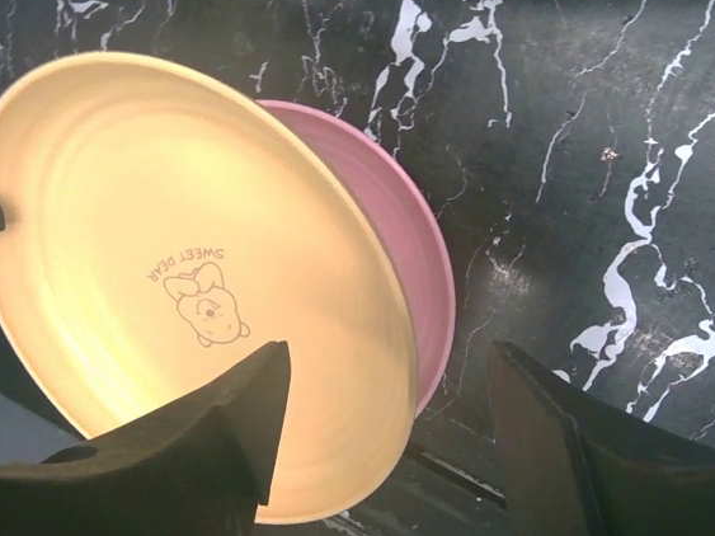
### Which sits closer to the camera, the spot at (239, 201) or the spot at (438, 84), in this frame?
spot at (239, 201)

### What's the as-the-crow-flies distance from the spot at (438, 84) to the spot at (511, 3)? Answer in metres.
0.048

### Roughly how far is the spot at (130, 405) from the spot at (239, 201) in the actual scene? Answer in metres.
0.125

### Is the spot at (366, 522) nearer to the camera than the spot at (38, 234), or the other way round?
spot at (38, 234)

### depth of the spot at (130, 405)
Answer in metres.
0.265

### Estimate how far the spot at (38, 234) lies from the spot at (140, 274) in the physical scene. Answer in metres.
0.046

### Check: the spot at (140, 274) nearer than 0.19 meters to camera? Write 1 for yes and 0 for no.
0

